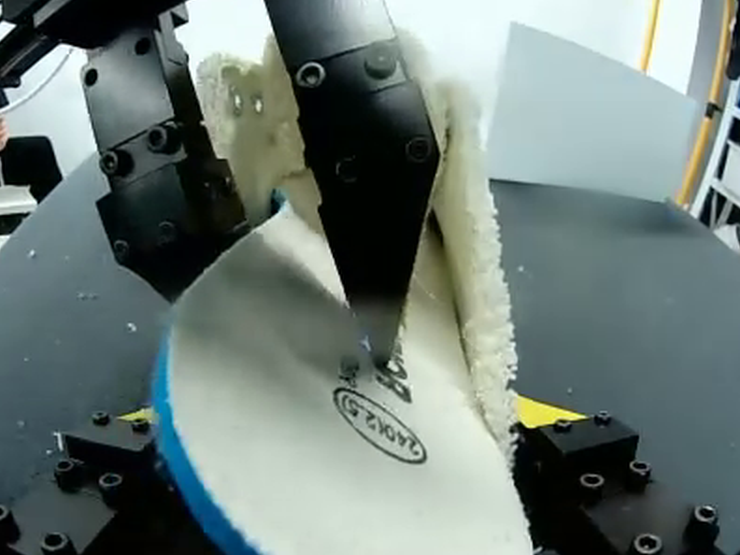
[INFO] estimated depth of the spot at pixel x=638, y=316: 19.3 centimeters.
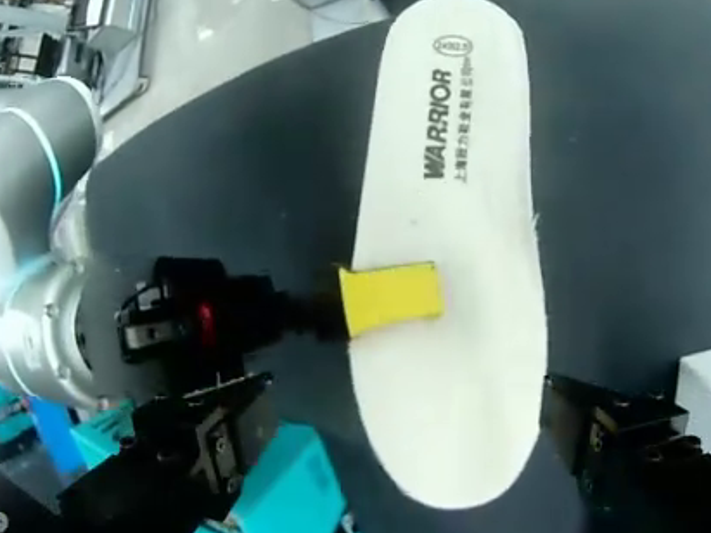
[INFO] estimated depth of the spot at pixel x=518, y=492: 31.2 centimeters.
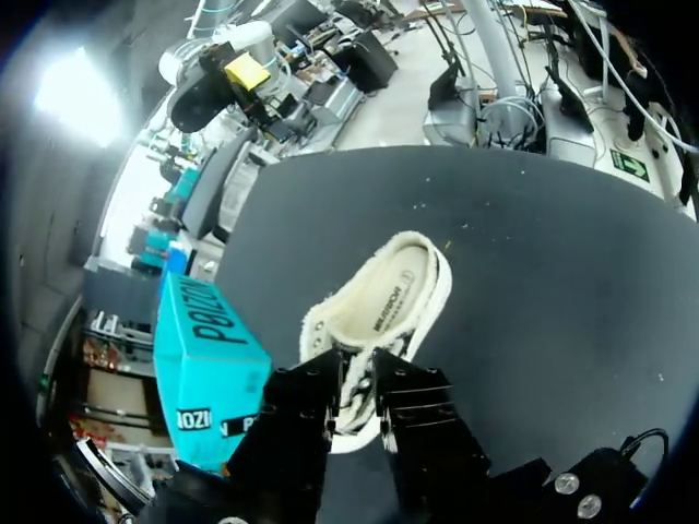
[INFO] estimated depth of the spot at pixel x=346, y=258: 31.8 centimeters.
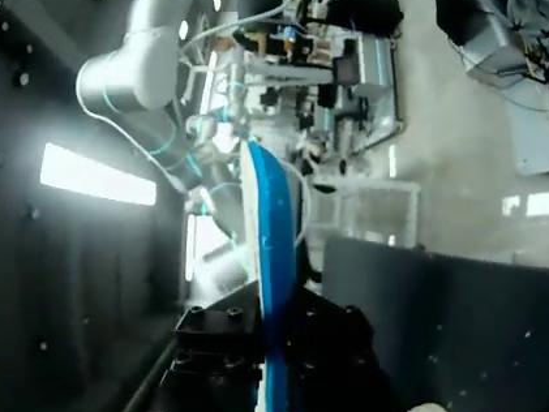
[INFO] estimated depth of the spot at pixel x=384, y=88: 169.1 centimeters.
